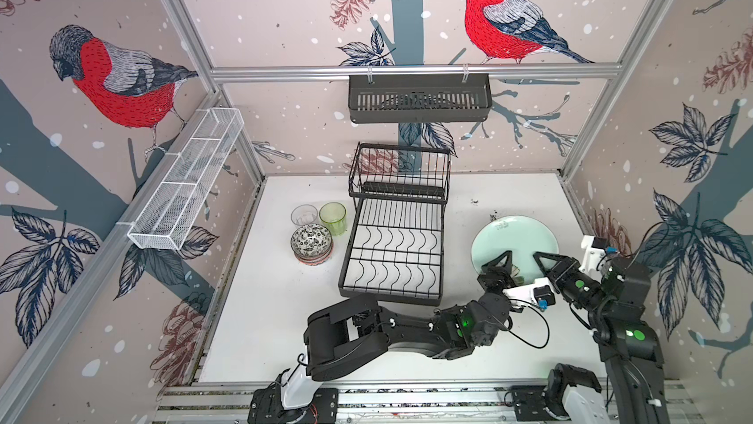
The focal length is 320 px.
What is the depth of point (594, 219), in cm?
110.6
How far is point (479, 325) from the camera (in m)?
0.58
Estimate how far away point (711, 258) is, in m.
0.68
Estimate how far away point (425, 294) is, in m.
0.90
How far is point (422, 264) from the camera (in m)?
0.97
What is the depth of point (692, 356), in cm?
74.2
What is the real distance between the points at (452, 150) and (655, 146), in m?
0.60
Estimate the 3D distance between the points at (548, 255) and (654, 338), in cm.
24.1
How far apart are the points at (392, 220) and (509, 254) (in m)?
0.43
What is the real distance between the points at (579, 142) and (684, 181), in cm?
44.3
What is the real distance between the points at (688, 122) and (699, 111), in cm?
3.1
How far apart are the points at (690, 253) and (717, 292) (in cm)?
9.4
